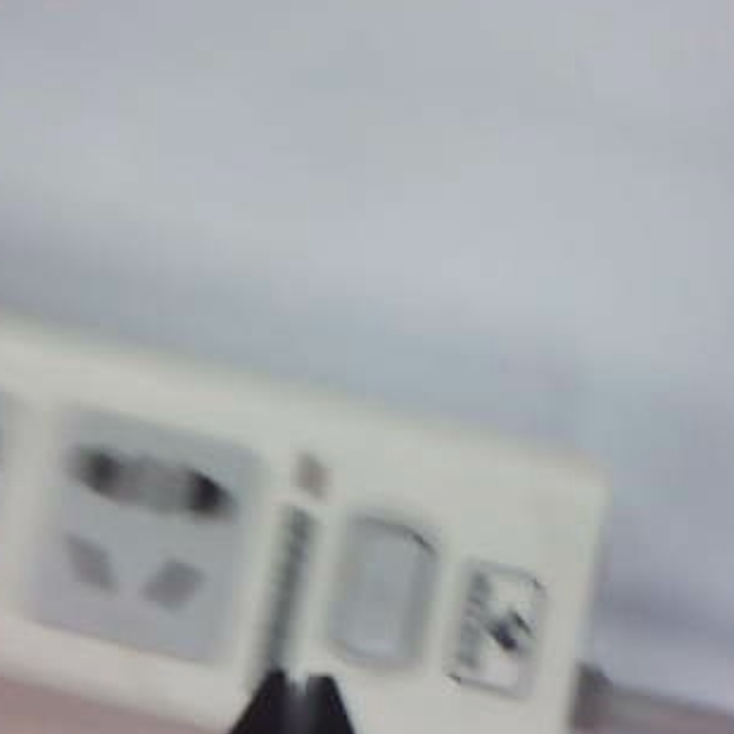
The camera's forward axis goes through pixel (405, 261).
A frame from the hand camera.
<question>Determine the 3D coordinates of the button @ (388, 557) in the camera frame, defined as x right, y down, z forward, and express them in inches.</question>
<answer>(-0.1, 1.8, 6.7)</answer>
